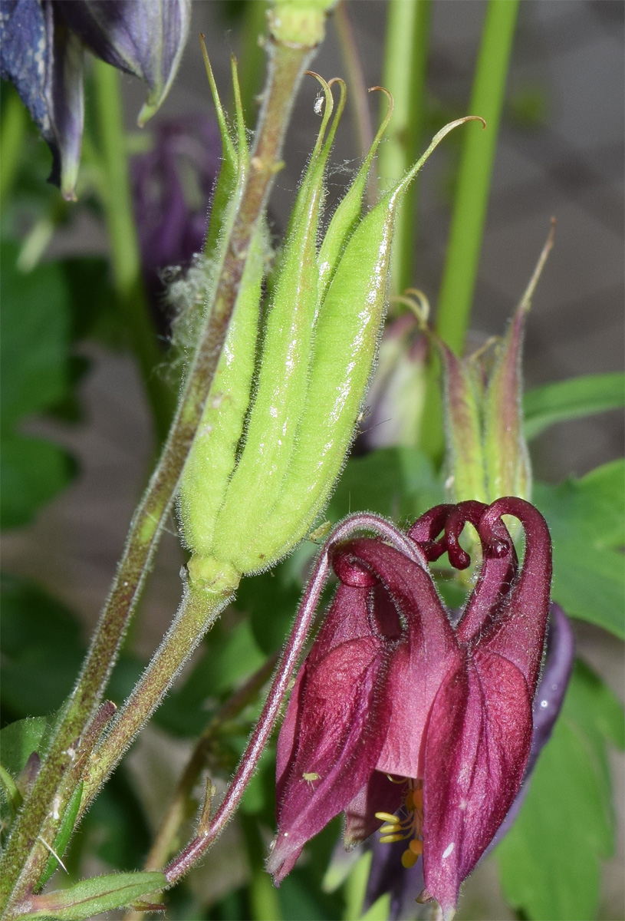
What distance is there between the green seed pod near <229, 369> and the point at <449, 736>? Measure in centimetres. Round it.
3 cm
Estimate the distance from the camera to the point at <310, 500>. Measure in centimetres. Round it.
12 cm
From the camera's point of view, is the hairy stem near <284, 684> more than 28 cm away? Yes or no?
no
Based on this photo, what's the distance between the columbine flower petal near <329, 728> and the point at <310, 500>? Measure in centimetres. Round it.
2 cm
